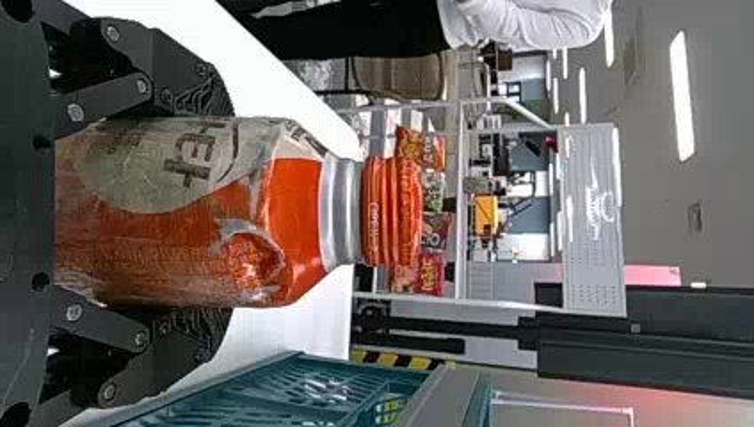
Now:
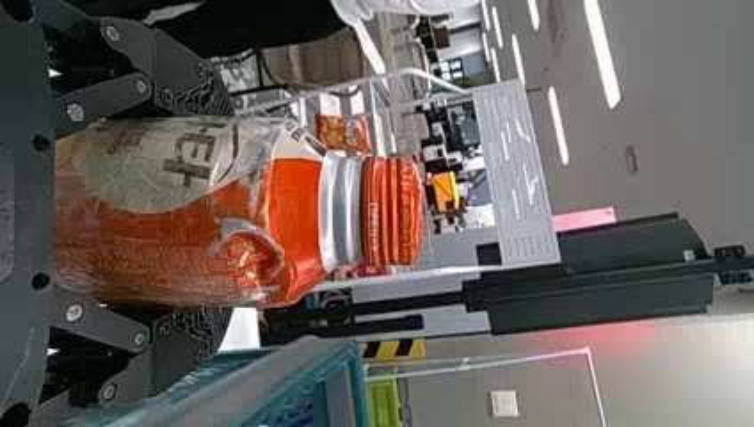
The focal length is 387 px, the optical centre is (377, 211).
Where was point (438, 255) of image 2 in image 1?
[485, 282]
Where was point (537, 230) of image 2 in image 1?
[606, 279]
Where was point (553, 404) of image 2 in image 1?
out of view
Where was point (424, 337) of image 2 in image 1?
[457, 361]
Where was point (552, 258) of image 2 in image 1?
[617, 312]
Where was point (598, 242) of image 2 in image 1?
[670, 304]
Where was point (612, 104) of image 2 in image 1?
[683, 156]
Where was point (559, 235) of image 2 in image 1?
[628, 289]
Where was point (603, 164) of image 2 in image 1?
[661, 216]
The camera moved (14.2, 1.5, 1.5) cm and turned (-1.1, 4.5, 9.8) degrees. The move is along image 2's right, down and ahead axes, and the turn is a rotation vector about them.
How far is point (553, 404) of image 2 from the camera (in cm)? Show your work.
In image 1: out of view, so can't triangulate
Depth ≈ 190.4 cm
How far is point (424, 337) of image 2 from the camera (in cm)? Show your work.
In image 1: (457, 361)
Lens distortion: small
Corrected for the turn = (457, 361) rotated by (1.1, -4.5, -9.8) degrees = (449, 337)
Parallax in x = 449 - 424 = 25 px
Pixels from centre = 449 - 377 = 72 px
Depth = (focal length * move right - pixels from centre * move ahead) / parallax = (387 * 14.2 - 72 * 1.5) / 25 = (5495.4 - 108) / 25 = 5387.4 / 25 = 215.5 cm
